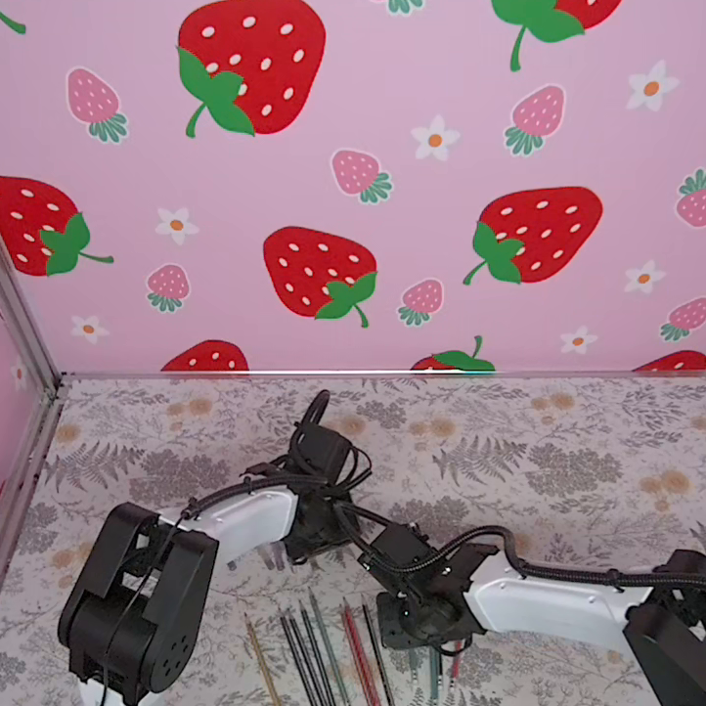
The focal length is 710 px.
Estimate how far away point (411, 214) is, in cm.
104.7
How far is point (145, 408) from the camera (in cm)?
119.7
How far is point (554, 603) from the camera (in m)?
0.584
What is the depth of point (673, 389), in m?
1.232
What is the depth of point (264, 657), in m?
0.921
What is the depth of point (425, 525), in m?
1.052
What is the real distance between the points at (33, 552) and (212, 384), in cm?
39.8
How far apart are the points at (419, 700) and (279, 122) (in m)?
0.764
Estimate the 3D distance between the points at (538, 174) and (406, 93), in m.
0.219
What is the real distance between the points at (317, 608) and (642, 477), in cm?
54.8
